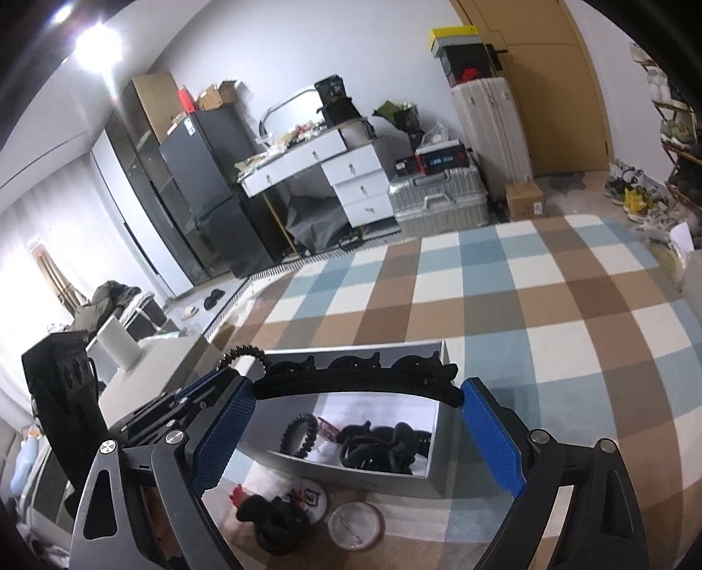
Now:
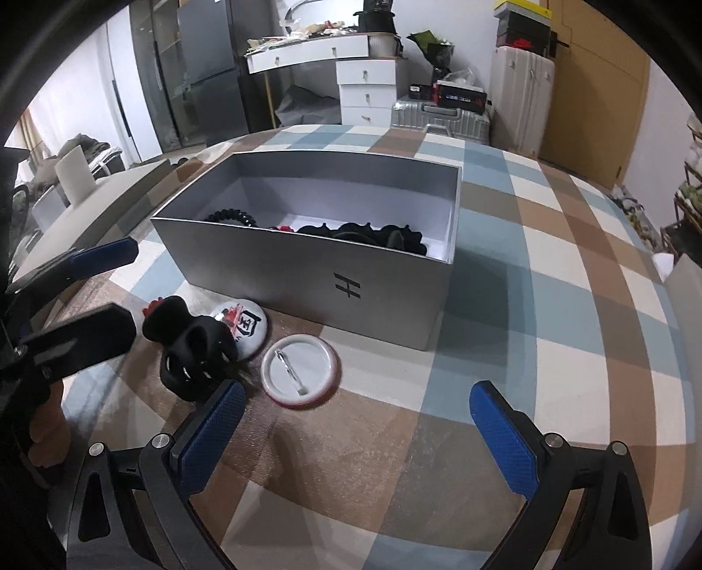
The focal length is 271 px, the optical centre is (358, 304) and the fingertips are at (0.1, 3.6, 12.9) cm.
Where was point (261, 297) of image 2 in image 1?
[317, 479]
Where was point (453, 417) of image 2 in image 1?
[469, 540]
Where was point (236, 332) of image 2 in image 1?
[305, 505]
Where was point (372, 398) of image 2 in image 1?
[409, 538]
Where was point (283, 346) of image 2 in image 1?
[340, 511]
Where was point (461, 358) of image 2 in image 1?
[472, 497]
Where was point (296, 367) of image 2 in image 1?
[353, 524]
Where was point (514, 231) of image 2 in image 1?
[518, 341]
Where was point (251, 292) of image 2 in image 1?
[308, 476]
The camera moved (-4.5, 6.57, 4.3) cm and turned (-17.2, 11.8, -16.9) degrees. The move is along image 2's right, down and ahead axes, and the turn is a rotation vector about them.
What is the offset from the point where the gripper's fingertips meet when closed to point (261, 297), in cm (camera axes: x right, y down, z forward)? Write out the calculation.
Same point in image 1: (317, 479)
Lens distortion: too large to triangulate
Estimated depth ≈ 15.6 cm
Right of the camera ≈ -5.9 cm
Down from the camera ≈ -0.4 cm
From the fingertips = (right, down, depth) - fingertips = (-5.9, -0.4, 15.6) - (0.1, 3.6, 12.9) = (-6.0, -4.0, 2.7) cm
Between the fingers? no
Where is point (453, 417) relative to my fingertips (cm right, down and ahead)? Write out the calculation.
Same point in image 1: (469, 540)
Lens distortion: large, but it mostly cancels out here
Without the rotation = (469, 540) rotated by (17.2, -11.8, 16.9) degrees = (348, 429)
Disparity in x = 348 - 453 = -105 px
Pixels from centre = 348 - 358 = -10 px
Depth = (focal length × move right - pixels from centre × move ahead) / disparity = (271 × (-4.5) - (-10) × 4.3) / (-105) = (-1219.5 - (-43)) / (-105) = -1176.5 / (-105) = 11.2 cm
Right of the camera ≈ 4.4 cm
Down from the camera ≈ 5.2 cm
From the fingertips = (right, down, depth) - fingertips = (4.4, 5.2, 11.2) - (0.1, 3.6, 12.9) = (4.3, 1.6, -1.7) cm
Between the fingers? maybe
